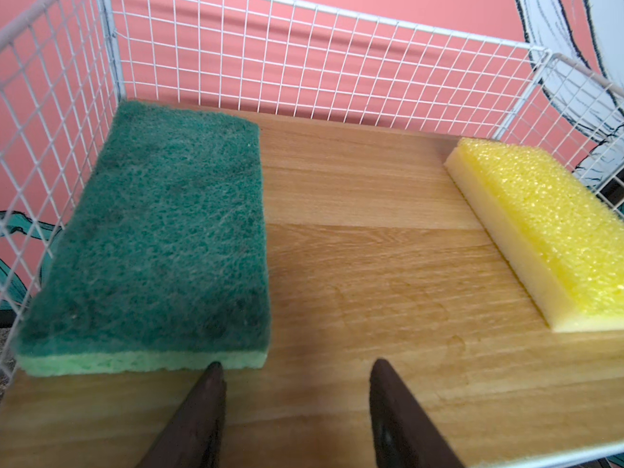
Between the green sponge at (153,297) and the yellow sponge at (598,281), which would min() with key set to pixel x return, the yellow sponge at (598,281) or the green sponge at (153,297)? the green sponge
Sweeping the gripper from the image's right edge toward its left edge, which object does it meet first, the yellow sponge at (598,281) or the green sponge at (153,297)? the yellow sponge
